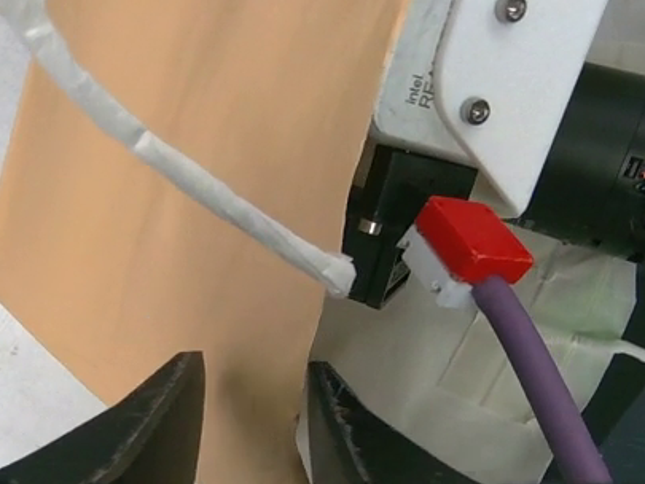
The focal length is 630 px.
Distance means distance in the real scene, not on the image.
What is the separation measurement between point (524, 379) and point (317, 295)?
1.76 inches

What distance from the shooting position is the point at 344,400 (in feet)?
0.363

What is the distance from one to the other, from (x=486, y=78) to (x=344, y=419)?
0.243 feet

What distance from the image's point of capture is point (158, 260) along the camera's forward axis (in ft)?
0.619

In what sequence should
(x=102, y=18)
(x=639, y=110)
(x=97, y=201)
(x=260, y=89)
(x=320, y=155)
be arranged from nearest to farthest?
(x=320, y=155) < (x=260, y=89) < (x=639, y=110) < (x=97, y=201) < (x=102, y=18)

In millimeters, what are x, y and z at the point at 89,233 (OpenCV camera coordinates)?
(-87, -3, 231)

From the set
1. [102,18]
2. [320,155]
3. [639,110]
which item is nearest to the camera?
[320,155]

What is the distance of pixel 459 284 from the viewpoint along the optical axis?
0.118m

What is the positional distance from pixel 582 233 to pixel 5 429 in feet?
1.189

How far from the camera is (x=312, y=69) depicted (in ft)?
0.458

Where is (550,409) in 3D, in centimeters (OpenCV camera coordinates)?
(4.0, 2.9, 11.0)

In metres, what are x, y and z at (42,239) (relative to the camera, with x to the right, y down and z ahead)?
(-0.121, -0.001, 0.262)

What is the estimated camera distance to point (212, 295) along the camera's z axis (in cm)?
16.4

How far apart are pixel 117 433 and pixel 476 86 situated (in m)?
0.095

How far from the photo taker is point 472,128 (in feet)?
0.437

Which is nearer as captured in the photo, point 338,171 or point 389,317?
point 338,171

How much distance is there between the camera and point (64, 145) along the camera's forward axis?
0.828ft

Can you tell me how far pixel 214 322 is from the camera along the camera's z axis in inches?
6.42

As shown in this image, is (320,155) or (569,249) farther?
(569,249)

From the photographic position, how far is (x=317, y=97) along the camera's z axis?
0.137 meters

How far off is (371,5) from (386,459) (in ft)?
0.289

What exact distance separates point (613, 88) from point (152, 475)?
16.9cm

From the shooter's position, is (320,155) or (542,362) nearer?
(542,362)
